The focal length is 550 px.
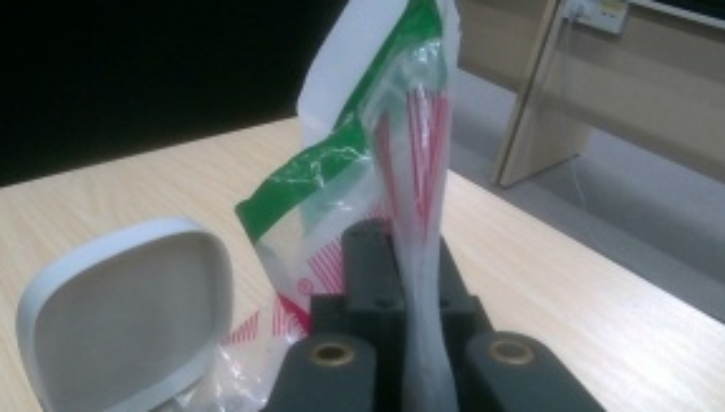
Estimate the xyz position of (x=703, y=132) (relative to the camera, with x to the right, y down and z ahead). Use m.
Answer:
(0.914, -0.196, 1.523)

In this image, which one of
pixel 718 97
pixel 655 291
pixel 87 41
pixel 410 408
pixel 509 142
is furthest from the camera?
pixel 509 142

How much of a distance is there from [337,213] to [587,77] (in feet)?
5.70

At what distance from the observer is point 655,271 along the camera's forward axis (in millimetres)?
1721

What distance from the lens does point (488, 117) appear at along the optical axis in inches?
95.89

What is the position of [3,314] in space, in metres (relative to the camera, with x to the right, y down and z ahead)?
(-0.249, 0.075, 0.365)

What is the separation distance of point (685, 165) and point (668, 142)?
7.9 centimetres

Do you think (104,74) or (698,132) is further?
(698,132)

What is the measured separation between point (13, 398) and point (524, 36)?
174.7cm

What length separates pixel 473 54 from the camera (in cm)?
193.4

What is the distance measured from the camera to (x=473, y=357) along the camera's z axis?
69 mm

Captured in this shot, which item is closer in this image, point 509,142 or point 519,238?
point 519,238

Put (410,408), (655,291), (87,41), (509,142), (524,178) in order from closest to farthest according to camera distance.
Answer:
1. (410,408)
2. (655,291)
3. (87,41)
4. (509,142)
5. (524,178)

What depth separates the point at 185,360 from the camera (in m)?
0.22

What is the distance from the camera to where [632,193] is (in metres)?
2.13

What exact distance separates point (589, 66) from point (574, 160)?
27.02 inches

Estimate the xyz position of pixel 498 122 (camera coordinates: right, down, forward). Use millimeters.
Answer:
(582, -356, 2403)

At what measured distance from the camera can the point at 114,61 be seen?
29.56 inches

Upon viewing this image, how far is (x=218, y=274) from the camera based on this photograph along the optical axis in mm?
208

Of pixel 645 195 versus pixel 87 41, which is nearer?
pixel 87 41

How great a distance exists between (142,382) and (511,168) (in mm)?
1879

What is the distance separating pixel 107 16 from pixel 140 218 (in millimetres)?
382

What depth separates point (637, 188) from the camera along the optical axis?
2.17 m
